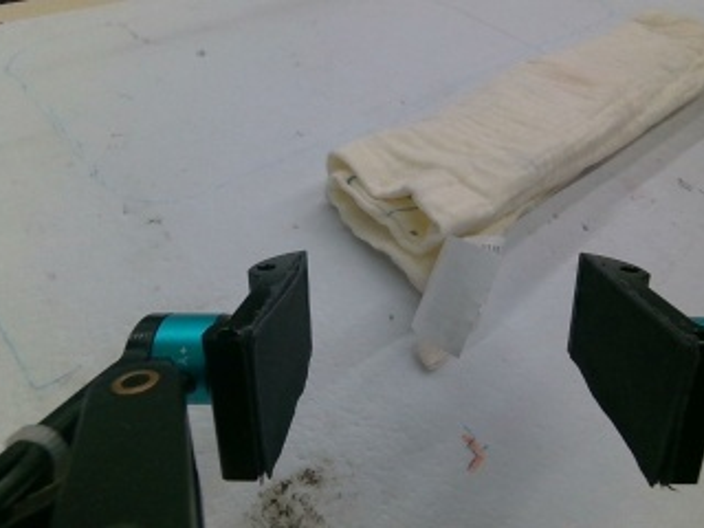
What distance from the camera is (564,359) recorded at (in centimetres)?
16.6

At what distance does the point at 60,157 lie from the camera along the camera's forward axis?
0.752 ft

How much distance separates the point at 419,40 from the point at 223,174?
18.1 centimetres

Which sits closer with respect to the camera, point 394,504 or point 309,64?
point 394,504

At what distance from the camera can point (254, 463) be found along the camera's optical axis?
75 millimetres

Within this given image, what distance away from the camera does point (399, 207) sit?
18.0 cm

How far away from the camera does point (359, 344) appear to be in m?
0.169

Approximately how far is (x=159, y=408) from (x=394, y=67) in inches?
10.94

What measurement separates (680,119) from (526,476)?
25.2cm

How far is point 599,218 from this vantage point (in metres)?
0.215

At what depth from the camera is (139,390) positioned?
0.221ft

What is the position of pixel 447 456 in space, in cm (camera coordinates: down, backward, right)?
(5.9, -14.4, 2.9)

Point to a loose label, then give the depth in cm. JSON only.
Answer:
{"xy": [458, 295], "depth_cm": 12.6}

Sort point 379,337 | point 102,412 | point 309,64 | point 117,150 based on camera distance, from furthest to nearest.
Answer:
point 309,64 > point 117,150 > point 379,337 > point 102,412

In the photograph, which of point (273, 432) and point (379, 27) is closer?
point (273, 432)

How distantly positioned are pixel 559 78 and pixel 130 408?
0.254 m

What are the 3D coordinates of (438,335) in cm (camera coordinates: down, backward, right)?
(1.9, -12.9, 2.4)

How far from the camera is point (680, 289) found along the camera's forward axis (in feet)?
0.617
